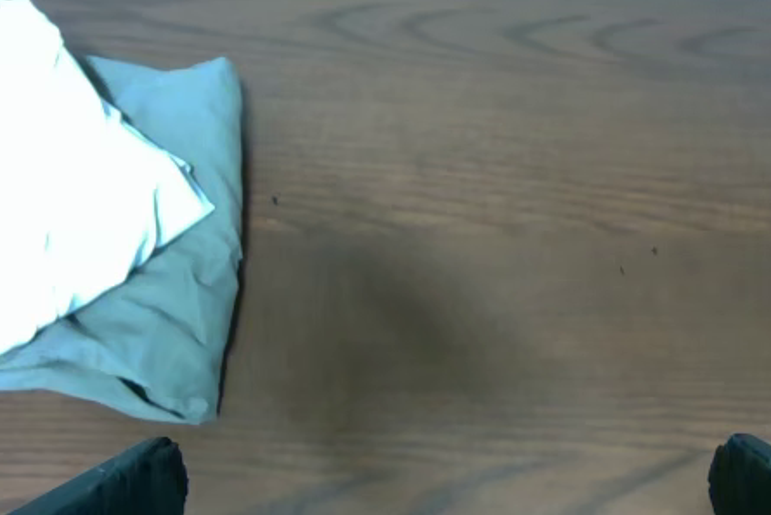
Q: The white cloth at column 40, row 196 is on the left or the right of the end effector?
A: Left.
Q: Let me know the depth of the white cloth at column 40, row 196. I need it in inches.
A: Approx. 13.0 inches.
